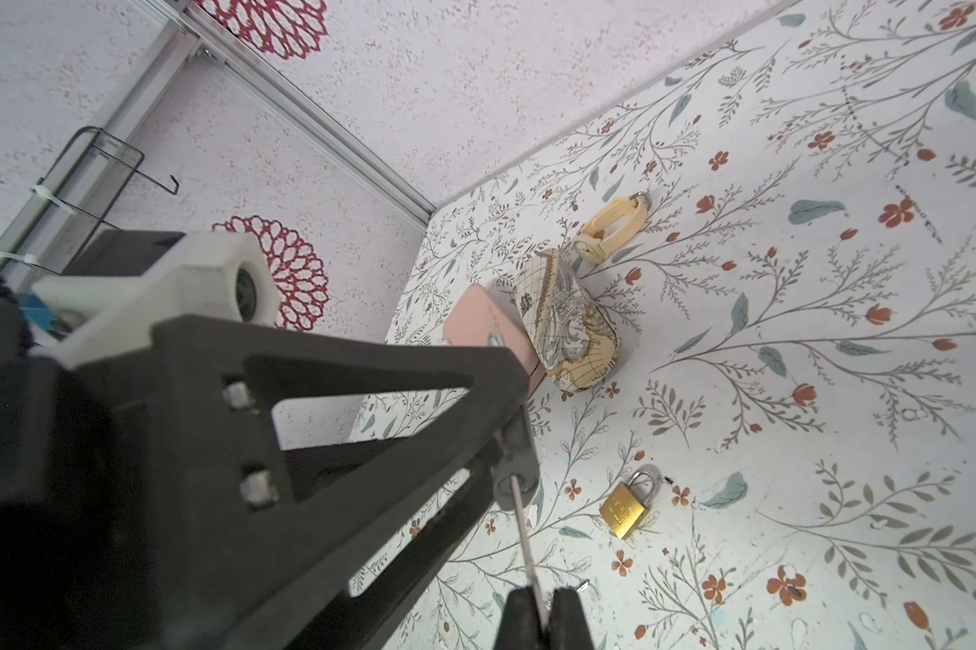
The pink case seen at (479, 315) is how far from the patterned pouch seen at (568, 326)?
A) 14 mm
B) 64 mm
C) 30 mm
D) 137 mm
D) 137 mm
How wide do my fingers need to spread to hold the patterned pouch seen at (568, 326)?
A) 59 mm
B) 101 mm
A) 59 mm
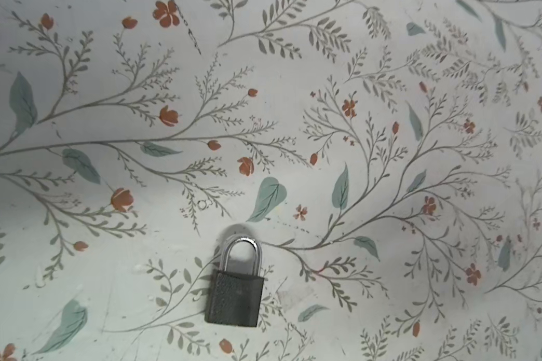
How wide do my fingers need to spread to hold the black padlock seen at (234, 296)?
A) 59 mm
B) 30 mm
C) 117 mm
B) 30 mm
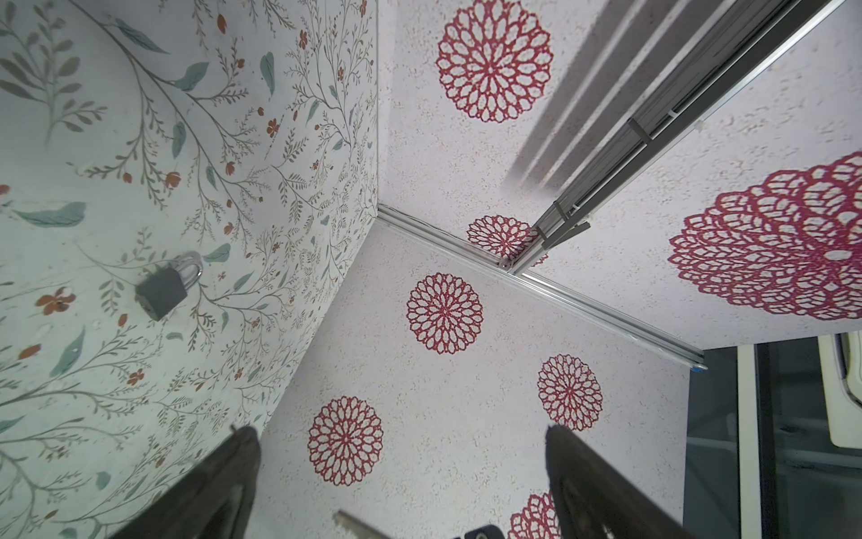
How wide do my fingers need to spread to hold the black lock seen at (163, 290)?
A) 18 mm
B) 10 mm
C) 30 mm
C) 30 mm
